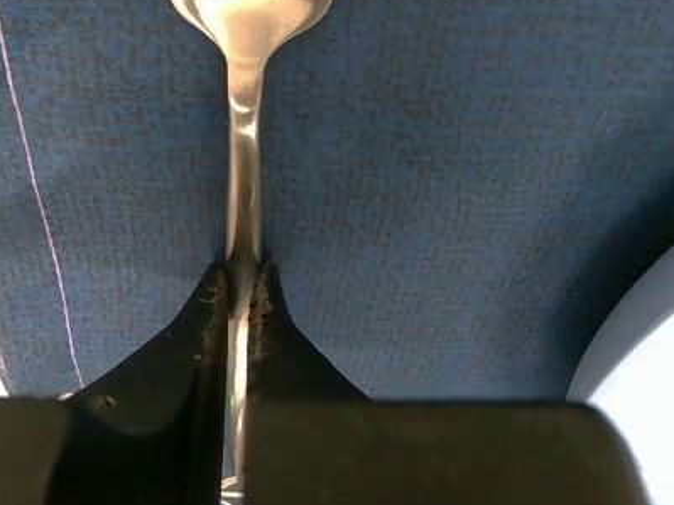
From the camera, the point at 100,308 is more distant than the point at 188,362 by 6.2 cm.
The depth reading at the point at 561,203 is 14.0 cm.
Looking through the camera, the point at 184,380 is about 8.3 cm away.
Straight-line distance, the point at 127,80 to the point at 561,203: 8.9 cm.
